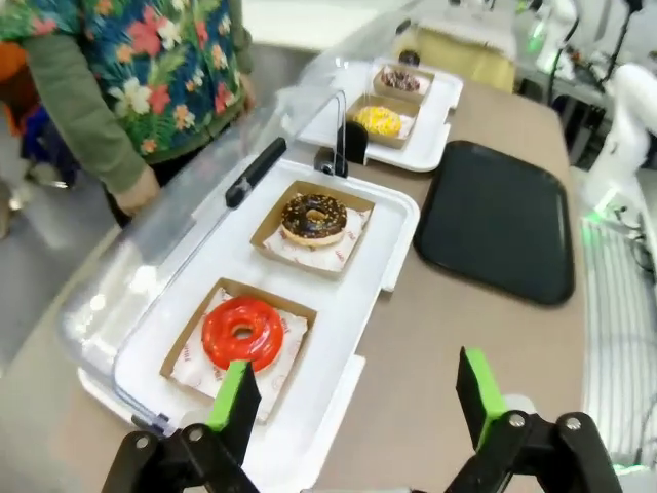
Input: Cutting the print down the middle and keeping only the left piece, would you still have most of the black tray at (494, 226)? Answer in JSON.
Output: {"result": "no"}
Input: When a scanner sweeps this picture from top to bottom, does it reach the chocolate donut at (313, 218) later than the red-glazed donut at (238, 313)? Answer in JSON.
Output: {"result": "no"}
